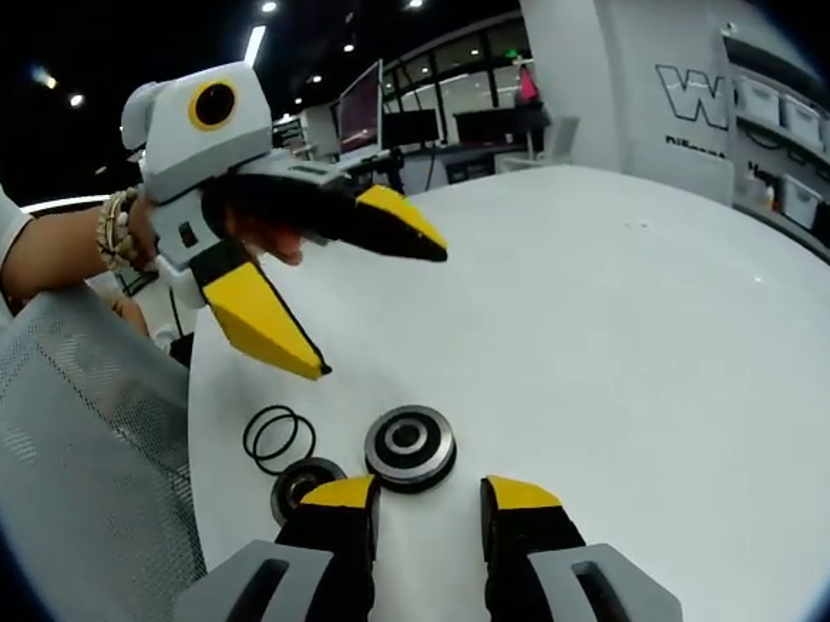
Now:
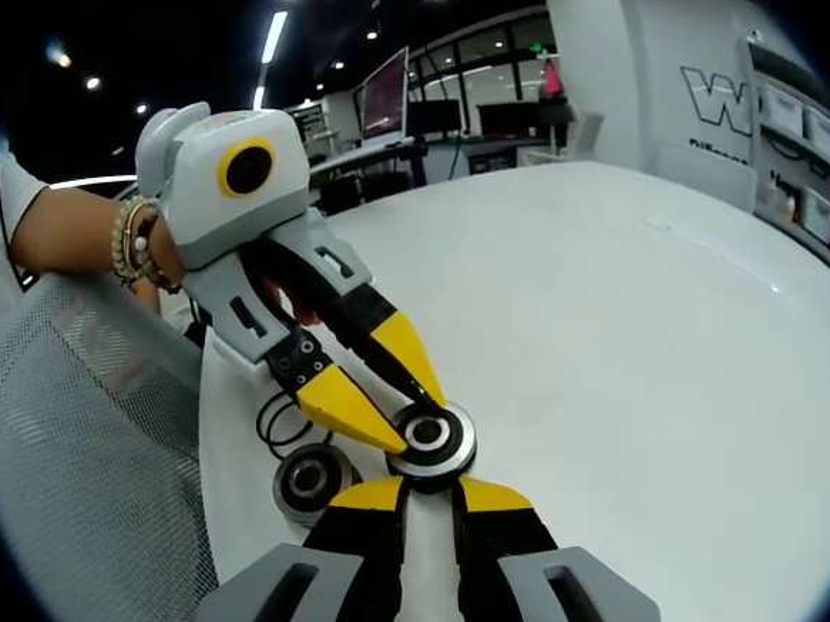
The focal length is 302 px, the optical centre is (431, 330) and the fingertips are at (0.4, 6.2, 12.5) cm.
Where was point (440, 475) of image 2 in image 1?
[416, 477]
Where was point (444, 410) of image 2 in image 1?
[424, 416]
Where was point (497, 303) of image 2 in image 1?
[476, 308]
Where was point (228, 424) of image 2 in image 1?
[216, 441]
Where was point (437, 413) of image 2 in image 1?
[418, 419]
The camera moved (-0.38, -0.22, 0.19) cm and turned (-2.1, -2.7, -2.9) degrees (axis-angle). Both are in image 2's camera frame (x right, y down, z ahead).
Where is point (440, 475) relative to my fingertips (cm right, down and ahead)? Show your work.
In image 1: (416, 477)
Lens distortion: too large to triangulate
Estimated depth ≈ 11.4 cm
Right of the camera ≈ 0.4 cm
Down from the camera ≈ 6.0 cm
Offset = (right, down, depth) - fingertips = (0.4, 6.0, 11.4) - (0.4, 6.2, 12.5) = (0.0, -0.2, -1.1) cm
Would closing now pinch that exact spot? yes
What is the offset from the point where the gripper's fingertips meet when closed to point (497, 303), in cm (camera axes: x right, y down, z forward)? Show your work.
In image 1: (476, 308)
Lens distortion: small
Without the rotation = (476, 308) rotated by (2.1, 2.7, 2.9) degrees = (492, 299)
Shift in x = 492 - 497 = -5 px, too small to triangulate
Estimated depth ≈ 22.9 cm
Right of the camera = (x - centre x) * depth / focal length = (497 - 431) * 22.9 / 302 = 5.0 cm
Down from the camera = (y - centre y) * depth / focal length = (303 - 330) * 22.9 / 302 = -2.0 cm
Offset = (right, down, depth) - fingertips = (5.0, -2.0, 22.9) - (0.4, 6.2, 12.5) = (4.6, -8.2, 10.4) cm
Would closing now pinch that exact spot? no
